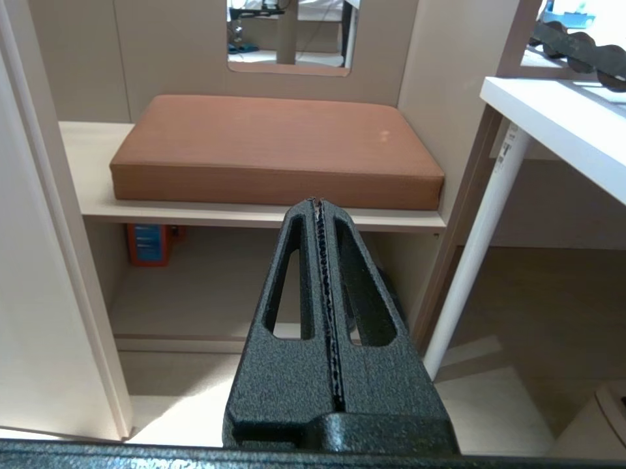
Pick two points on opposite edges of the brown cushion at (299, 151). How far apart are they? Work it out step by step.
True span ≈ 69.0 cm
Opposite edges: (121, 145), (431, 157)
Span in pixels = √((431 − 121)² + (157 − 145)²) = 310 px
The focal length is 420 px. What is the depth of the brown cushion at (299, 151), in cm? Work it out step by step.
Depth = focal length × true span ÷ span in pixels = 420 × 69.0 ÷ 310 = 93.5 cm
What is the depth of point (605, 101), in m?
0.625
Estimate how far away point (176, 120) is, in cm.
104.7
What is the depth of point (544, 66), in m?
0.702
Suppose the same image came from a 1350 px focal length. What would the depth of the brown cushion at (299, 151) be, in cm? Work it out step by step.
Depth = focal length × true span ÷ span in pixels = 1350 × 69.0 ÷ 310 = 300.5 cm
